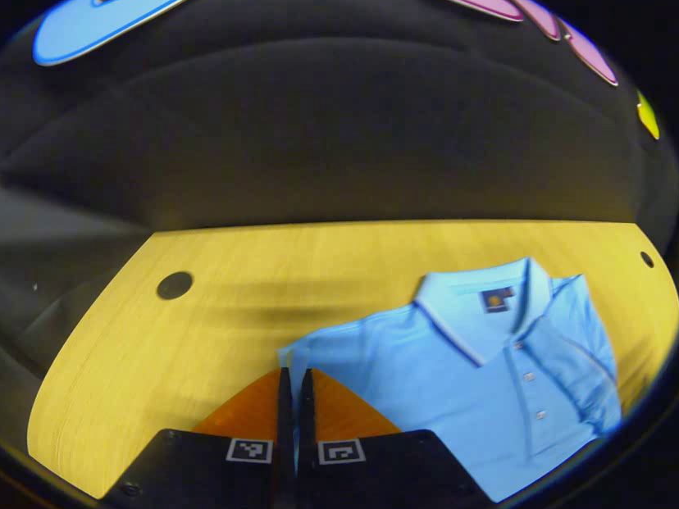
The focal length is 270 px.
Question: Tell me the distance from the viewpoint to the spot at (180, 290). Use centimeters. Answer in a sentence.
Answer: The spot at (180, 290) sits 27.5 cm from the camera.

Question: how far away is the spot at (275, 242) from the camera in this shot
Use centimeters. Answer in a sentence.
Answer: From the lens, the spot at (275, 242) is about 34.6 cm away.

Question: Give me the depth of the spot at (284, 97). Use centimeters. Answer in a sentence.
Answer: The estimated depth of the spot at (284, 97) from the camera is 18.4 cm.

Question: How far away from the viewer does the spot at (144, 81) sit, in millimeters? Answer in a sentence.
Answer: In camera coordinates, the spot at (144, 81) has a depth of 139 mm.

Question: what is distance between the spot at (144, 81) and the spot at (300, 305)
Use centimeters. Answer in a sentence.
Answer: The Euclidean distance from the spot at (144, 81) to the spot at (300, 305) measures 30.2 cm.

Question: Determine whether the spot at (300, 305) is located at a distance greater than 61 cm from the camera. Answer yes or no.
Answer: no

